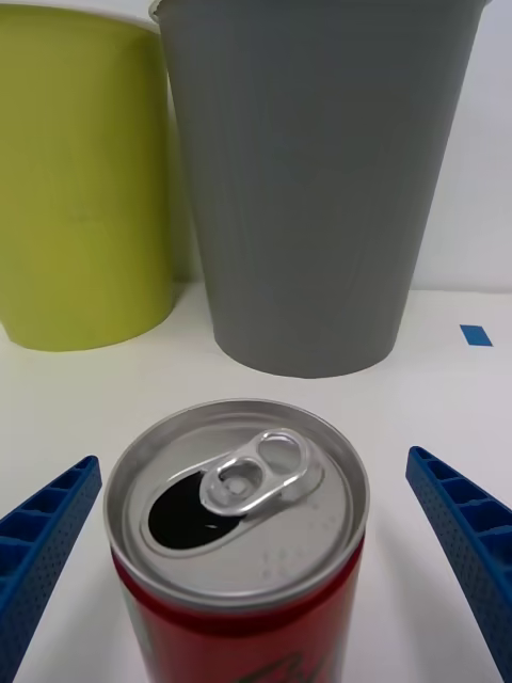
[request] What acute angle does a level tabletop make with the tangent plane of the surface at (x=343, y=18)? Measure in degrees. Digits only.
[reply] 79
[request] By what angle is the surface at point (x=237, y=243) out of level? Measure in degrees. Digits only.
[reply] 84
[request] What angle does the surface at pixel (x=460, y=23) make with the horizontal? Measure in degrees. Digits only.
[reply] 81
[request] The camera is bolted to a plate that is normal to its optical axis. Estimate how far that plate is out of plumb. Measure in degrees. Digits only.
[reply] 28
